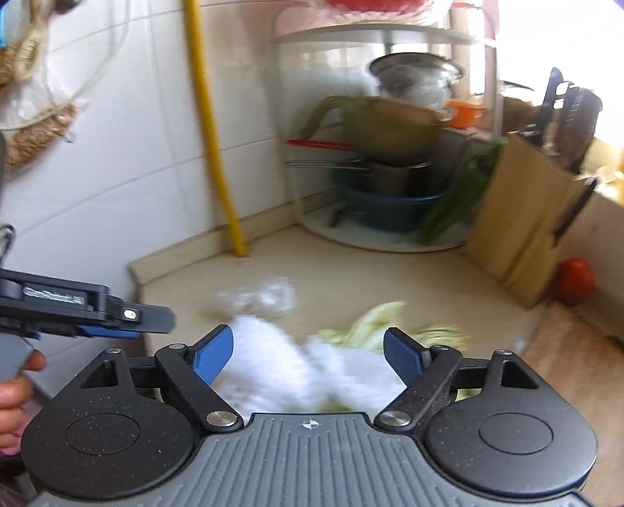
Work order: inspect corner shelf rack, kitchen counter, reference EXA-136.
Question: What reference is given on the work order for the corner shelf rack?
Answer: EXA-136

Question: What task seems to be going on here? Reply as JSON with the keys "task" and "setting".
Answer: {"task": "tidying or handling items on a counter with grippers", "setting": "kitchen"}

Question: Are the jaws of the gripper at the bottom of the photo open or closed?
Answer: The jaws are open, with a gap between them.

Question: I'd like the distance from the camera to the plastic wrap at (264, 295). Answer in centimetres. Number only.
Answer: 34.9

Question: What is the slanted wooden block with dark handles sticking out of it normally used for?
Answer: It is normally used for storing kitchen knives.

